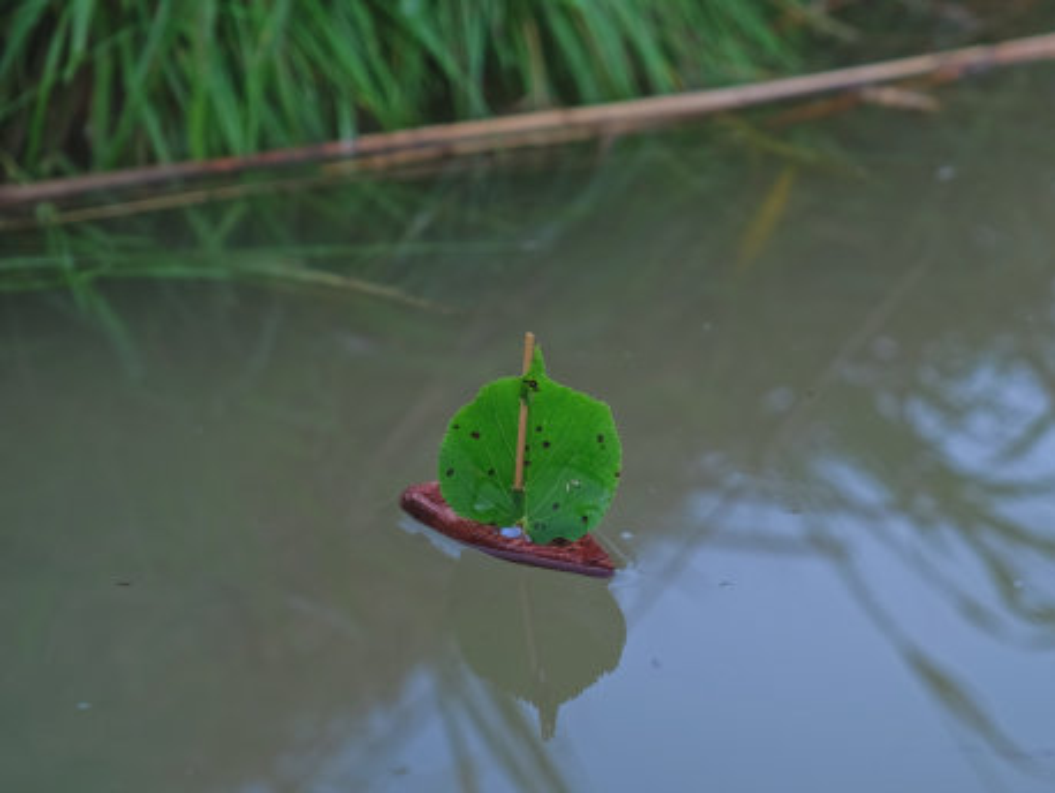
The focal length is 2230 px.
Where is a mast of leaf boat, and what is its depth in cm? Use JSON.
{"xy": [524, 420], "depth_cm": 94.5}
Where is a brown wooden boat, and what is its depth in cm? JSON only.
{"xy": [503, 545], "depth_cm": 97.5}
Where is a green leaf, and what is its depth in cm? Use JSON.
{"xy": [549, 457], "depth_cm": 95.6}
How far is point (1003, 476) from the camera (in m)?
1.04
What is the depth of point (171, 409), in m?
1.12
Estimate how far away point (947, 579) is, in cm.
96.4
